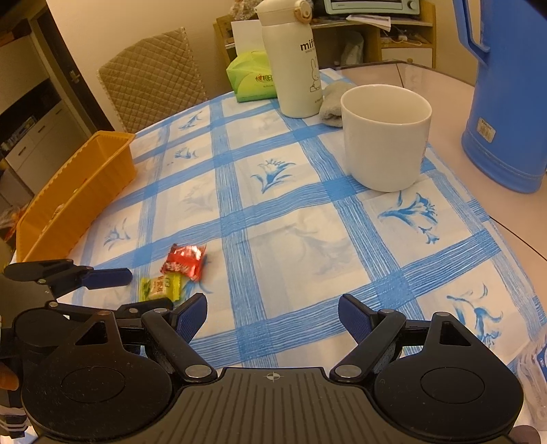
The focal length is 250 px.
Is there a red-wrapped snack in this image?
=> Yes
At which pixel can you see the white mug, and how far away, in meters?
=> (x=386, y=137), 0.176 metres
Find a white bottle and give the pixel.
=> (x=294, y=68)
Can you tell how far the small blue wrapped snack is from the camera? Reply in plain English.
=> No small blue wrapped snack in view, so I can't say.
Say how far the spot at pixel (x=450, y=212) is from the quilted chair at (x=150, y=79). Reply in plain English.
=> Approximately 1.149 metres.
